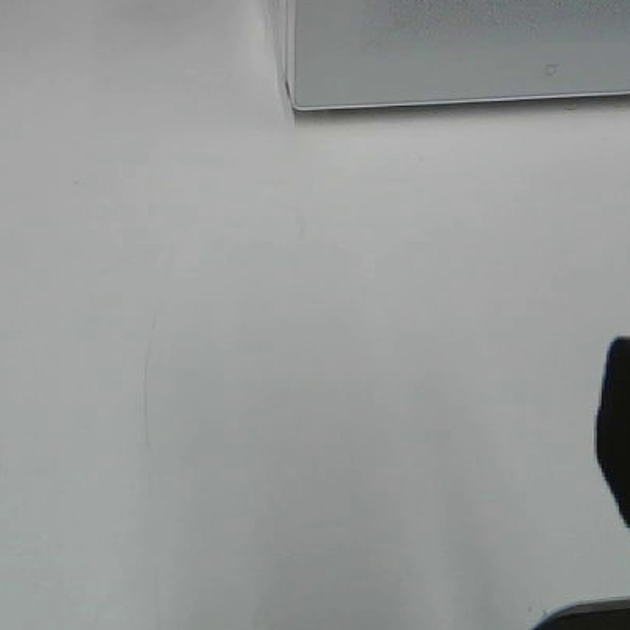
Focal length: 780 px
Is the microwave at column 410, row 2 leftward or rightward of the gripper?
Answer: For the microwave at column 410, row 2, it's right.
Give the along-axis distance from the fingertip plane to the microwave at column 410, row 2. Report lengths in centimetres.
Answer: Roughly 40.3 centimetres ahead of the tips.
